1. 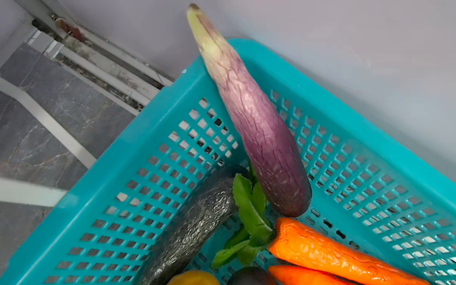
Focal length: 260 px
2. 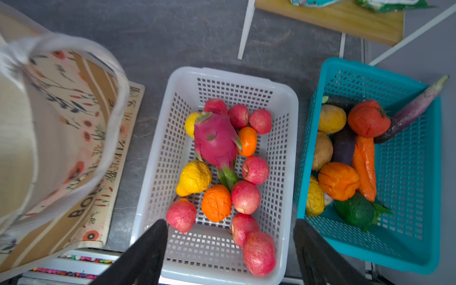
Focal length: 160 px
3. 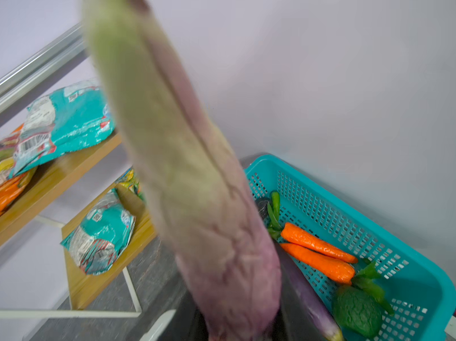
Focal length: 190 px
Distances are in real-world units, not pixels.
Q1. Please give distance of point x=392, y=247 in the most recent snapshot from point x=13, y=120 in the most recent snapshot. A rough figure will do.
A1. 0.68 m.

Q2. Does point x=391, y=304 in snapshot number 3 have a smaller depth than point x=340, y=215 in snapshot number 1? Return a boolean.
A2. False

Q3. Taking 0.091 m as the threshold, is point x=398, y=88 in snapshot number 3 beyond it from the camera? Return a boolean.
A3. True

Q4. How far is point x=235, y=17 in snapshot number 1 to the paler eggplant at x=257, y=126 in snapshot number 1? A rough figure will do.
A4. 0.07 m.

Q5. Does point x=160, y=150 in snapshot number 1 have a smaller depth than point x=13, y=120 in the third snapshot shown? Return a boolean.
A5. True

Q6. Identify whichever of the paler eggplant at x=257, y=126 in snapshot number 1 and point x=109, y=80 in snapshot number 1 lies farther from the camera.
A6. Point x=109, y=80 in snapshot number 1.

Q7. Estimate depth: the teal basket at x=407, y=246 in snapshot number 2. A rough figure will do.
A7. 0.31 m.

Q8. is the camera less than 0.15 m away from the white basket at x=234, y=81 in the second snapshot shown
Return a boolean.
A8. False

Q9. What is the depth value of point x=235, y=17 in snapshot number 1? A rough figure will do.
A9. 0.18 m.

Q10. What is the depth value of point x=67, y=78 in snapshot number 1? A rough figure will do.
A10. 0.34 m.

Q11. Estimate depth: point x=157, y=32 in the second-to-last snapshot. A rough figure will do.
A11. 0.46 m.

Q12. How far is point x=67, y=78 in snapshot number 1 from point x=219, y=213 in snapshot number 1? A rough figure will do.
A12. 0.25 m.

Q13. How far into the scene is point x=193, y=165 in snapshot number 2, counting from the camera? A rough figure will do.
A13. 0.33 m.

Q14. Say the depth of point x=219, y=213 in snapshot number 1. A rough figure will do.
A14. 0.22 m.

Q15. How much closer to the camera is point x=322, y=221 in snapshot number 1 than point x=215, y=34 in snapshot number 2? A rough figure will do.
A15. 0.23 m.

